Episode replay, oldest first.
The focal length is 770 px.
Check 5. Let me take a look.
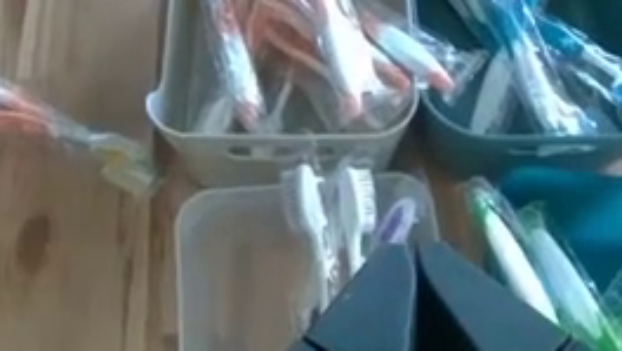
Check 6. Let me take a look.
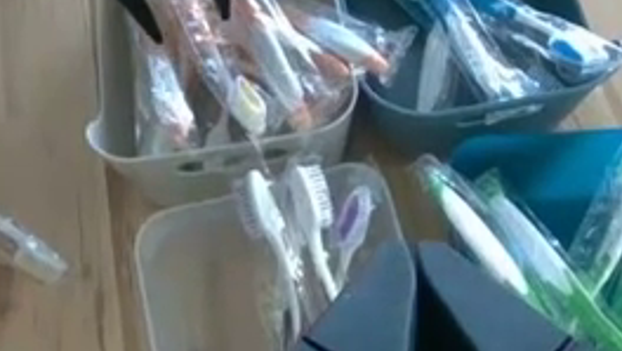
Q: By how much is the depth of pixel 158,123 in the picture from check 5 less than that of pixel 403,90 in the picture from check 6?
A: 7.1 centimeters.
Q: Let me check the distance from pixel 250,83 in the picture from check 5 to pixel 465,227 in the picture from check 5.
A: 14.0 centimeters.
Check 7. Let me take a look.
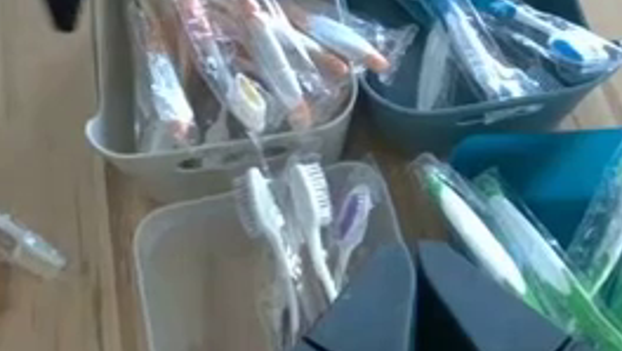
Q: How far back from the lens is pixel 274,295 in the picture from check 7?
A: 36.5 centimeters.
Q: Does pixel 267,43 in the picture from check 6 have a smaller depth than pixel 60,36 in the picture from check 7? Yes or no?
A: Yes.
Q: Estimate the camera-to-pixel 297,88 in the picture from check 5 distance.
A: 43.5 centimeters.
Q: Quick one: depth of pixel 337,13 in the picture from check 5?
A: 40.1 centimeters.
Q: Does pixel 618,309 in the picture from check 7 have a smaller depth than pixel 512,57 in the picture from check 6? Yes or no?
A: Yes.
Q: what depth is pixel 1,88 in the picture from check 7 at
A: 48.7 centimeters.
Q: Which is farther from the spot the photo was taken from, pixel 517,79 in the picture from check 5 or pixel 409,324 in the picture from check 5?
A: Pixel 517,79 in the picture from check 5.
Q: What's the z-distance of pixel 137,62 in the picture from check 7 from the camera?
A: 43.4 centimeters.
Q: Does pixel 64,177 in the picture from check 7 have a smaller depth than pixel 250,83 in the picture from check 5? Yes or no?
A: No.
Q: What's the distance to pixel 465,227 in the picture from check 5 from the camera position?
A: 41.6 centimeters.
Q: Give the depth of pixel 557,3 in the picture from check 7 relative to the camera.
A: 44.0 centimeters.
